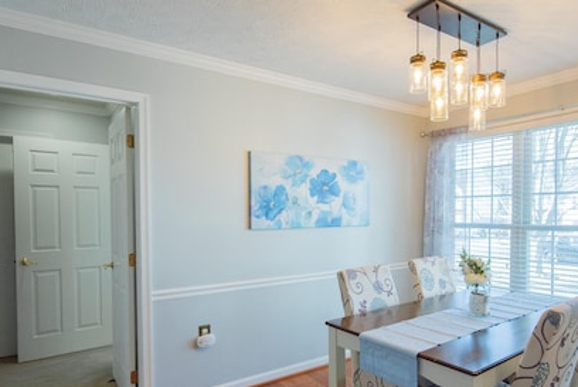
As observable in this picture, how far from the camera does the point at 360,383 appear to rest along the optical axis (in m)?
2.17

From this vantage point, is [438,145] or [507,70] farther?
[438,145]

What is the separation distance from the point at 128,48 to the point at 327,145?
161 centimetres

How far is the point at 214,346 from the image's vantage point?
3.02 metres

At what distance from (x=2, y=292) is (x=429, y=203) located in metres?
4.09

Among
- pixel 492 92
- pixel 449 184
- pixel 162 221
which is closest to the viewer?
pixel 492 92

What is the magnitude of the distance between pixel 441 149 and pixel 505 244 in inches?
43.2

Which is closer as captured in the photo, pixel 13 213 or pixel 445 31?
pixel 445 31

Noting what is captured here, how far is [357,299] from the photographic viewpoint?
239 centimetres

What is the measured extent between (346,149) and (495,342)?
2.26 meters

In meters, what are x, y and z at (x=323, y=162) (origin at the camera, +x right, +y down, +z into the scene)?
(0.31, -0.26, 3.51)

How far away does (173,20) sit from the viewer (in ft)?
8.21

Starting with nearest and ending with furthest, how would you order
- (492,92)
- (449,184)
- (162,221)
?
(492,92) → (162,221) → (449,184)

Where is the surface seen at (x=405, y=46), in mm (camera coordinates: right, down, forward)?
(763, -941, 2649)

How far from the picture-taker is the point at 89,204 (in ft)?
14.2

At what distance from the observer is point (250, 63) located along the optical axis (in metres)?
3.12

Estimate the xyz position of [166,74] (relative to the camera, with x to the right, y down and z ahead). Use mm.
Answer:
(-784, -775, 2935)

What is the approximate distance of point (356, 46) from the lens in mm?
2697

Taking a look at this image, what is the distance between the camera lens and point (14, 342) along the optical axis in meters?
4.11

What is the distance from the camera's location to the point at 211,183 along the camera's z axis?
3.06 meters

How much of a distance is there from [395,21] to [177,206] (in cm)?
181

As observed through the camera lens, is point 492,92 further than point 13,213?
No

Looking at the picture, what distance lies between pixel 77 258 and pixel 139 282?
178 centimetres
